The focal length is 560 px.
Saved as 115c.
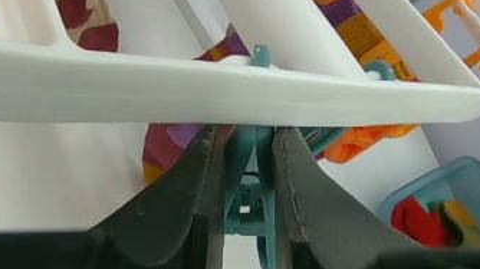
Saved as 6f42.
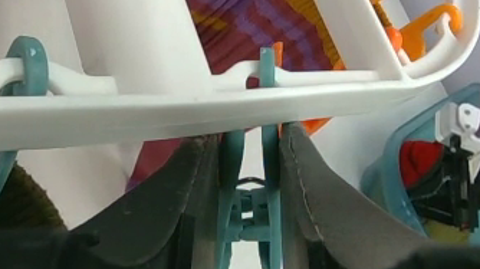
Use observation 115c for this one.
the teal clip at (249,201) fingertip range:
0.02 metres
